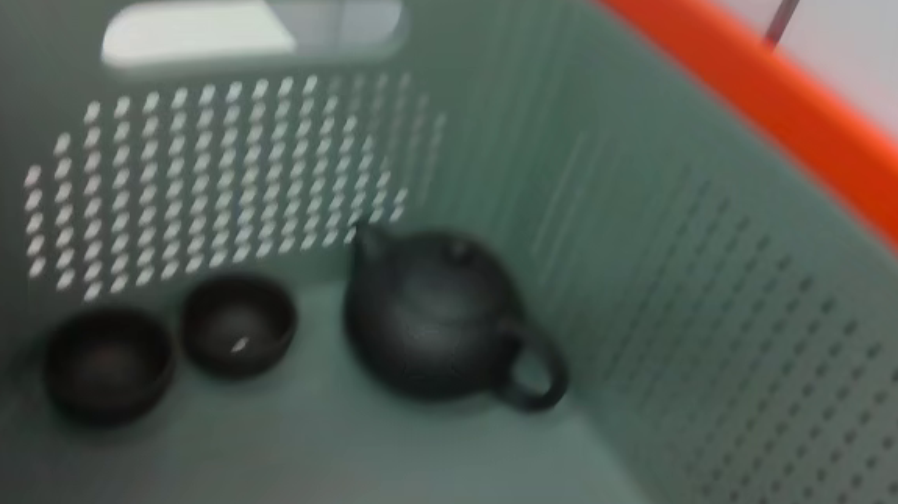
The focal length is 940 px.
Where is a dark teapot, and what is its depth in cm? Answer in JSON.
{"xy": [436, 323], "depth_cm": 38.8}
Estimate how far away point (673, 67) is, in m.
0.352
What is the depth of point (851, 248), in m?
0.305
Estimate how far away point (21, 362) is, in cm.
36.4
